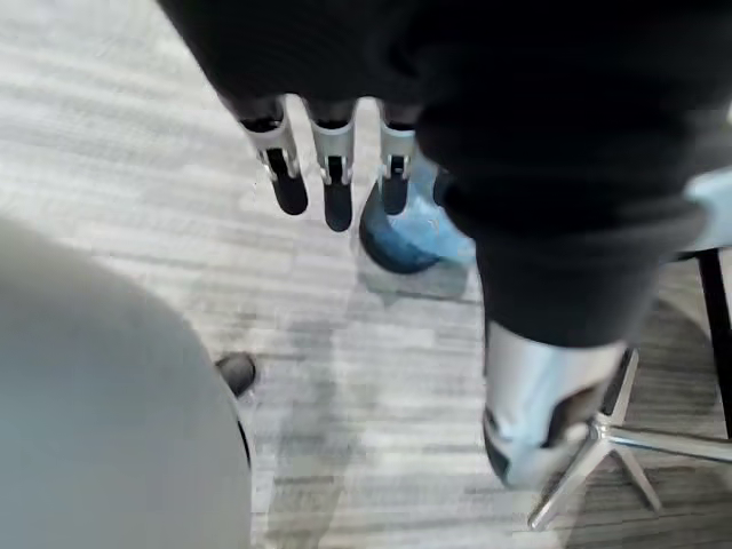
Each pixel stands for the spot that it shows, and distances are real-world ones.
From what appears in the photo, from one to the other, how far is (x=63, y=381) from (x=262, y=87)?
0.110m

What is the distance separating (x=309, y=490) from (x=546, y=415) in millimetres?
546

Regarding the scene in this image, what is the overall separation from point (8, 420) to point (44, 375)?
0.54 inches

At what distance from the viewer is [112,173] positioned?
21.10 inches

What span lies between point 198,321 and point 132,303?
0.407 meters

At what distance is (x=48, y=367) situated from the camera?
10.4cm

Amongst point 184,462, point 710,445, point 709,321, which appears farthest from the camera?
point 709,321

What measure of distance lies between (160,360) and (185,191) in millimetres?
500

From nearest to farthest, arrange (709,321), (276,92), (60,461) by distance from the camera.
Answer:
1. (276,92)
2. (60,461)
3. (709,321)

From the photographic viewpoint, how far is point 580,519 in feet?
2.110

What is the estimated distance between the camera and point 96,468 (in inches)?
4.39

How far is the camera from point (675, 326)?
33.22 inches

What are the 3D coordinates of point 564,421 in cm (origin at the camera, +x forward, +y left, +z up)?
(7.9, -4.3, -3.2)

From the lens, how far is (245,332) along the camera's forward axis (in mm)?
544

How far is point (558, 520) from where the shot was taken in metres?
0.631

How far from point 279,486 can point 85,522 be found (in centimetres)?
46.8

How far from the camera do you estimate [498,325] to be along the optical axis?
7.1 cm

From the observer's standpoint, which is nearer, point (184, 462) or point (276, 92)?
point (276, 92)

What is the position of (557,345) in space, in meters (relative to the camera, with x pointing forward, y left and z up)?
(0.067, -0.035, -0.012)

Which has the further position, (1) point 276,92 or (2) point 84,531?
(2) point 84,531

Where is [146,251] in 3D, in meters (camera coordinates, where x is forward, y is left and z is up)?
(0.526, 0.350, 0.051)

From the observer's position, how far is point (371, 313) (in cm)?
61.4

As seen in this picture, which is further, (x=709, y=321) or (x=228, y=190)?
(x=709, y=321)
